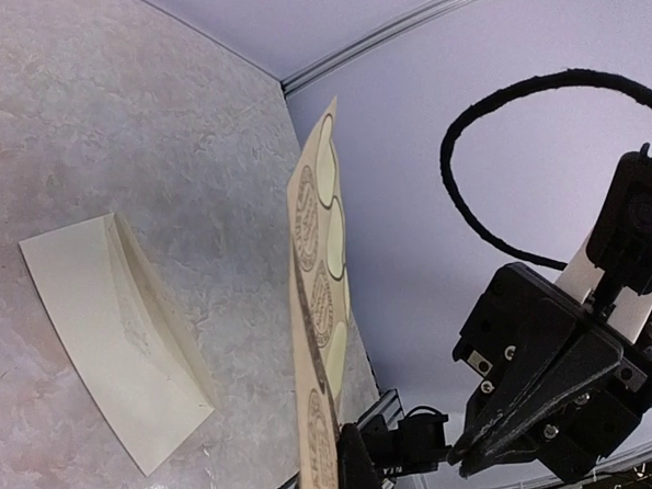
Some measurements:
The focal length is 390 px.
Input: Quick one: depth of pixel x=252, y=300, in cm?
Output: 48.5 centimeters
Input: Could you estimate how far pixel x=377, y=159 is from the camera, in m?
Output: 0.798 meters
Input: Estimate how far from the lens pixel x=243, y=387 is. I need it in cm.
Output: 41.1 centimeters
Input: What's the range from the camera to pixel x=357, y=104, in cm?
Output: 82.1 centimeters
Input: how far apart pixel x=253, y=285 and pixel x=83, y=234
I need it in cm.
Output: 24.0 centimeters
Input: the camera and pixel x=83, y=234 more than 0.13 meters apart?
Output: yes
